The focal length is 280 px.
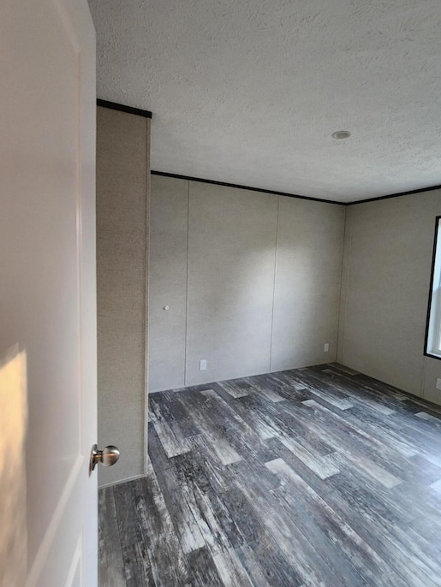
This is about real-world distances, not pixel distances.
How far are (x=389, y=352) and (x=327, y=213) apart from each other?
209 centimetres

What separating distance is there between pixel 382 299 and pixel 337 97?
2955 mm

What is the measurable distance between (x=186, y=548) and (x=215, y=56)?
8.07ft

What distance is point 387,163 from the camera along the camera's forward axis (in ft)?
8.09

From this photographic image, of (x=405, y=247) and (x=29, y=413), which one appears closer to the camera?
(x=29, y=413)

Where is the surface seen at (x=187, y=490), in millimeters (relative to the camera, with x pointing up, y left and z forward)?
(-1299, 208, 1967)

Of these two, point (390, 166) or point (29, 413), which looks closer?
point (29, 413)

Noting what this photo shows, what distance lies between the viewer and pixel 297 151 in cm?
229

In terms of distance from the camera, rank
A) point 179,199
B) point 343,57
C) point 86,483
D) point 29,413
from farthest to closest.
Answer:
point 179,199 > point 343,57 > point 86,483 > point 29,413

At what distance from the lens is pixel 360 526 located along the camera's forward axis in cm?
171

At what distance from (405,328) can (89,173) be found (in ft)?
12.6

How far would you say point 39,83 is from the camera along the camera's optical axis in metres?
0.46

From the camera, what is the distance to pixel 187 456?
2288 mm

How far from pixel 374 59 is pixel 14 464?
1781mm

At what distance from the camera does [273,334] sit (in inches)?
154

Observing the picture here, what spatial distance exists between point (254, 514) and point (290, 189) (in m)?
3.25

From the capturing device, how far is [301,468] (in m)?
2.17

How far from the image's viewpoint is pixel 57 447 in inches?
23.7

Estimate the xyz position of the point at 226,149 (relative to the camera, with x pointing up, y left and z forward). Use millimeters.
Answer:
(1221, -56, 2325)

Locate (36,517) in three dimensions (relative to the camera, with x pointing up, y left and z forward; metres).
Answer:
(-0.36, 0.30, 0.49)

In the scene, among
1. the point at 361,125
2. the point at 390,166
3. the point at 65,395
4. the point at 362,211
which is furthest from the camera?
the point at 362,211

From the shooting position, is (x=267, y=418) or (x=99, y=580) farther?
(x=267, y=418)

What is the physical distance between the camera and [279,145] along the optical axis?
218cm
